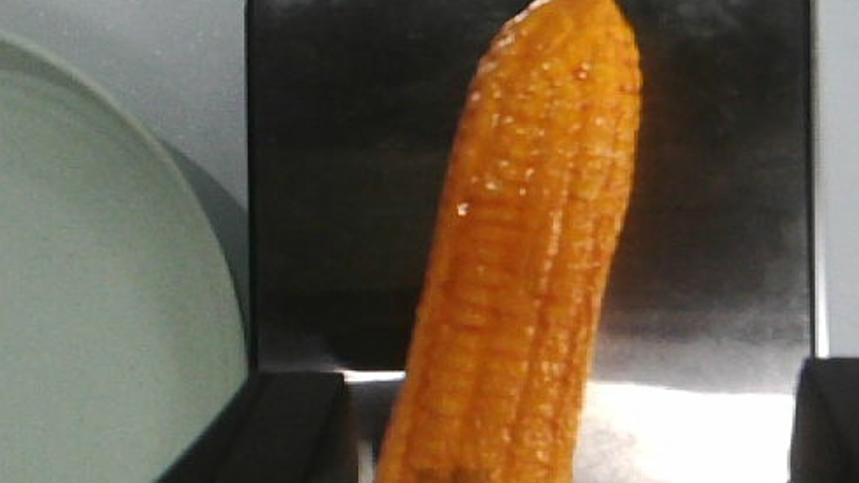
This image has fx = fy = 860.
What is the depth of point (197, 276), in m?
0.238
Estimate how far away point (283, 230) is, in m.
0.211
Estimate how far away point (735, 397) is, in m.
0.206
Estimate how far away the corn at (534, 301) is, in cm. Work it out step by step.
Real size ≈ 3.6 cm
Endpoints: (425, 279), (599, 314)
Apparent size = √((599 − 425)² + (314 − 279)²) = 177 px
Depth = focal length × real size ÷ apparent size = 860 × 3.6 ÷ 177 = 17.5 cm
